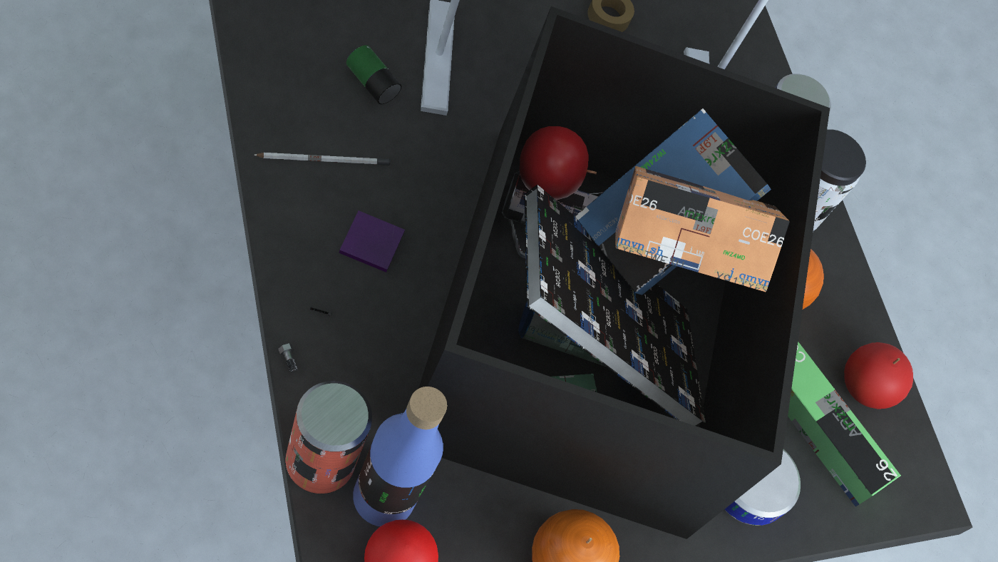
From where the camera stands, is the bottle at pixel 401,459 or point 166,220 closer?
Answer:
bottle at pixel 401,459
Estimate the distance from the camera to the can at pixel 328,436. (in centimetres) Digits only.
Answer:
106
If I drew a straight line from the can at pixel 328,436 to the bolt at pixel 289,356, how long would it be (centimetres)? Digits only.
Answer:
17
Point 335,544 or point 706,55: which one is nearer the camera?
Answer:
point 335,544
